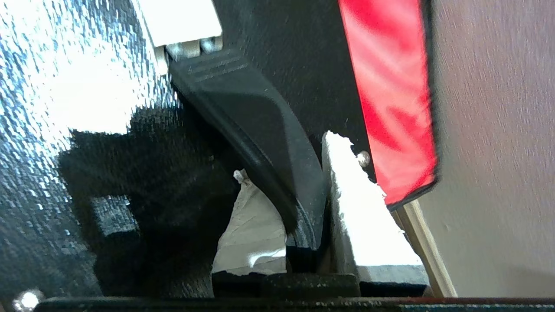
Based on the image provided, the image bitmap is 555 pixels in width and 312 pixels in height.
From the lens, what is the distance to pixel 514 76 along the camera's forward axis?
0.245 metres

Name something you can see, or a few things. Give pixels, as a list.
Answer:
- case handle [250, 138]

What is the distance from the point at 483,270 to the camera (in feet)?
1.297

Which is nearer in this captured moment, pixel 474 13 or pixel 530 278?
pixel 474 13

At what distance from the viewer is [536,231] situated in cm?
30.2

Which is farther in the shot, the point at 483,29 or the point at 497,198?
the point at 497,198

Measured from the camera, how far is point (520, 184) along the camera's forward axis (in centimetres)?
29.1

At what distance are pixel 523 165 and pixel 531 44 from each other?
0.120 meters

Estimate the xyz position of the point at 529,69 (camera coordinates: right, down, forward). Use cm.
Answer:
(21.1, -7.5, 23.4)

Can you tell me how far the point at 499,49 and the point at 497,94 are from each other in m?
0.043

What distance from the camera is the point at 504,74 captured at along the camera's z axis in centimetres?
25.1

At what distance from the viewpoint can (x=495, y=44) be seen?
24.5 centimetres

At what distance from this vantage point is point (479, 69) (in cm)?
26.6

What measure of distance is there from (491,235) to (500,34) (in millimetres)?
248

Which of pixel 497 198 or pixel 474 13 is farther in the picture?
pixel 497 198

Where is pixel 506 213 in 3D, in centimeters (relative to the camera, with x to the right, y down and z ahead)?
(26.2, 6.4, 32.1)

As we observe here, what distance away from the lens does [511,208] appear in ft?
1.022

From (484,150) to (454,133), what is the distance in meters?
0.036
